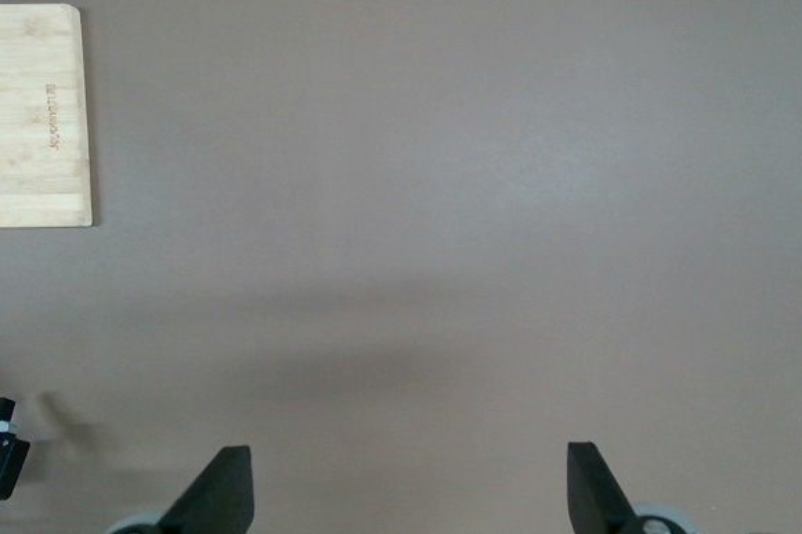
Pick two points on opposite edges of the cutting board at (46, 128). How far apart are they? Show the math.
Real size ≈ 23.8 cm
Edges: (46, 4), (46, 226)
Size in pixels = 226 - 4 = 222 px
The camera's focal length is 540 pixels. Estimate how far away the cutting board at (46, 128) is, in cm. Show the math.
Distance from the camera = focal length × real size / size in pixels = 540 × 23.8 / 222 = 57.9 cm
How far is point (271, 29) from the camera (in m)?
0.58
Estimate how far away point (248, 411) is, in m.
0.61
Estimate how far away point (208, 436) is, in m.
0.62
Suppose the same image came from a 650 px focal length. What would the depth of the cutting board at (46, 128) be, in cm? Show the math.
Distance from the camera = focal length × real size / size in pixels = 650 × 23.8 / 222 = 69.7 cm
